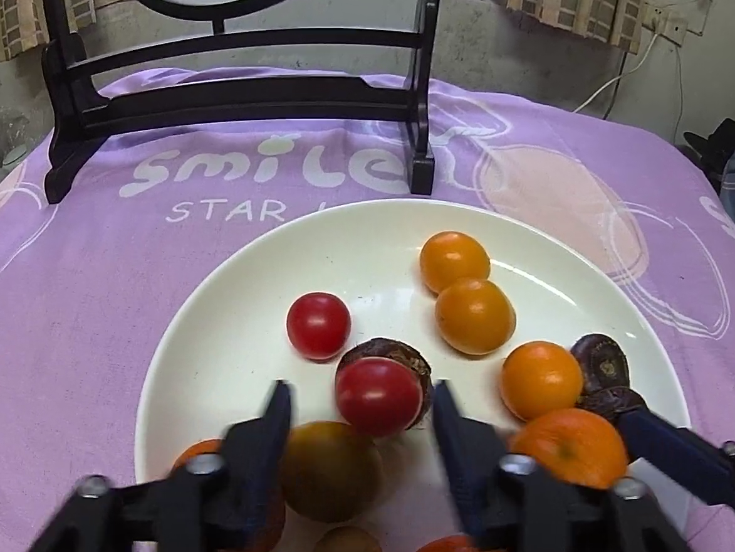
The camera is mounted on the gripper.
To be in the horizontal centre of the wrist-camera image, the white plate at [225, 349] would need to be nudged to the right.
The translation of the purple cloth at [51, 332] that puts it where the red tomato at [319, 323] is, in camera coordinates, is 17 centimetres right, 1 centimetre up and 1 centimetre back.
